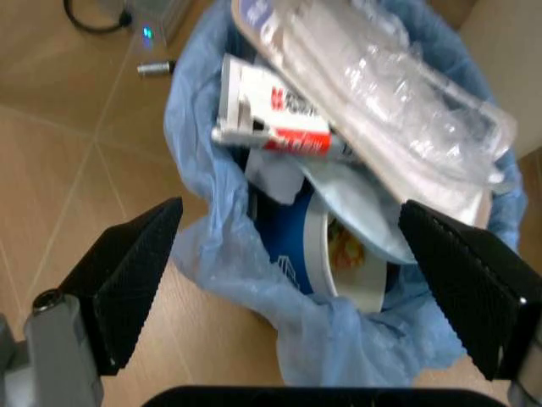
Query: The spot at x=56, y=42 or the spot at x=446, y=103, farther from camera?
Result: the spot at x=56, y=42
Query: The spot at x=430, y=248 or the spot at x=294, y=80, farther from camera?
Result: the spot at x=294, y=80
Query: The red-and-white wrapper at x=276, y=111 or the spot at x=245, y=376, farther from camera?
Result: the spot at x=245, y=376
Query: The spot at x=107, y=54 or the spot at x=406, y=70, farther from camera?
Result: the spot at x=107, y=54
